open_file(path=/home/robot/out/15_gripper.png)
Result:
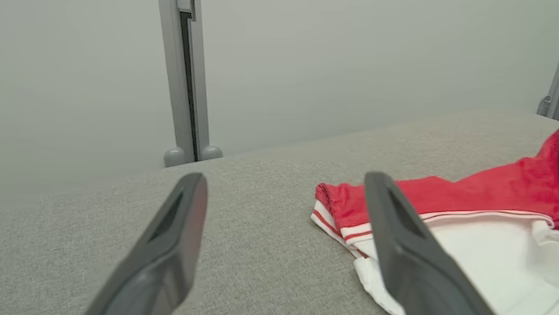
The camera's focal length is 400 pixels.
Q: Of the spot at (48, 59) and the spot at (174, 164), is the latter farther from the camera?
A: Yes
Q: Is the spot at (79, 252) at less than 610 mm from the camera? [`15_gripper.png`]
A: Yes
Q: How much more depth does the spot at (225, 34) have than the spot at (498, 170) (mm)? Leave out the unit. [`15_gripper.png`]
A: 317
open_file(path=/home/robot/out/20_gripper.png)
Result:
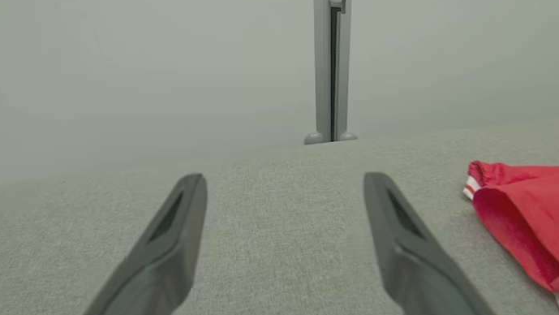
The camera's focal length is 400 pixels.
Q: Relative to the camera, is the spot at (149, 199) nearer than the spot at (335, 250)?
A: No
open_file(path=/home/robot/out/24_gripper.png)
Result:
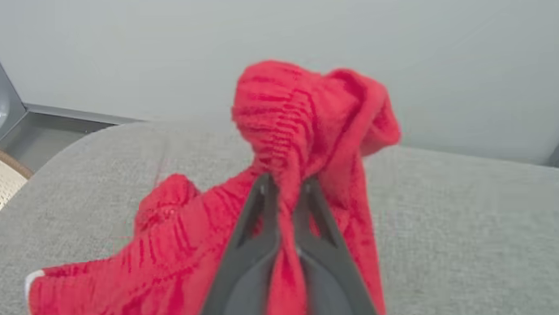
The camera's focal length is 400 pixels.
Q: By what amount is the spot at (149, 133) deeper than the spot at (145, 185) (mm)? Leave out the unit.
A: 49
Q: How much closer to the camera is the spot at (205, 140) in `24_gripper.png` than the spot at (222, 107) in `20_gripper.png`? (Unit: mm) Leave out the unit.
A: 464
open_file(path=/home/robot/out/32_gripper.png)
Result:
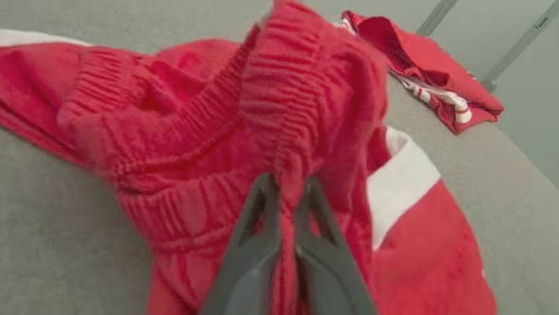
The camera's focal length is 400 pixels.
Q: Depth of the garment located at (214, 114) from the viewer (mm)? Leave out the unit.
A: 145
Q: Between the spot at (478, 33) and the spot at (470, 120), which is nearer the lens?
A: spot at (470, 120)
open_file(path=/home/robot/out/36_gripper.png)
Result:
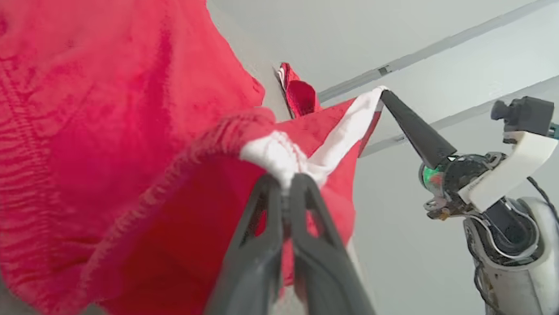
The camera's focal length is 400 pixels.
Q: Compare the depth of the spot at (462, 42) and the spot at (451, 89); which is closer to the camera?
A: spot at (462, 42)
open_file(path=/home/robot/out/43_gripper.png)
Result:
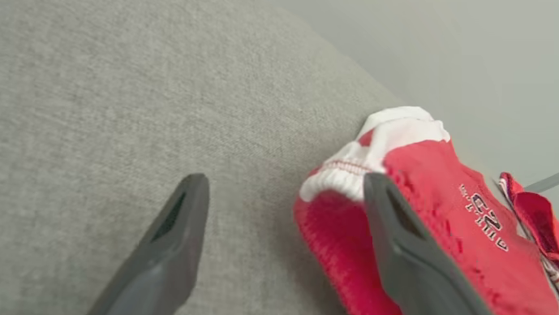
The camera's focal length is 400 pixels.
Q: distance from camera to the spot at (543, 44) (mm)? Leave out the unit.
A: 726
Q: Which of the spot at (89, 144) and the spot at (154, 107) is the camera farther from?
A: spot at (154, 107)
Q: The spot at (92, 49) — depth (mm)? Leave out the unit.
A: 138
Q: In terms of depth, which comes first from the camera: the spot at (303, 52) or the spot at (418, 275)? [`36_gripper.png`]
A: spot at (303, 52)
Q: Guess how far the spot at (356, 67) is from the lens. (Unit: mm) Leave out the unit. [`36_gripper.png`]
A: 1174
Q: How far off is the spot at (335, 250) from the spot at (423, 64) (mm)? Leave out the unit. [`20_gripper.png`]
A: 582
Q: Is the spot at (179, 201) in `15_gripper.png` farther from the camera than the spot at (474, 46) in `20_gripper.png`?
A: No
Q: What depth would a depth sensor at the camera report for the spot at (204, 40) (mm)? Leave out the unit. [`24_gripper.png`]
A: 587
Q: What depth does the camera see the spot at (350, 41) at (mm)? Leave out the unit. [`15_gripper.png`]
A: 789
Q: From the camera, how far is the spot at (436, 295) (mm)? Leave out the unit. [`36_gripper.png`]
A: 1205
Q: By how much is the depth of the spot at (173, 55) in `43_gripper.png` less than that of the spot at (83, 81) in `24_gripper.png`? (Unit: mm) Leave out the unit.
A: 534
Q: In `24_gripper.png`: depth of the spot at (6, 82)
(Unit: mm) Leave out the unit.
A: 733
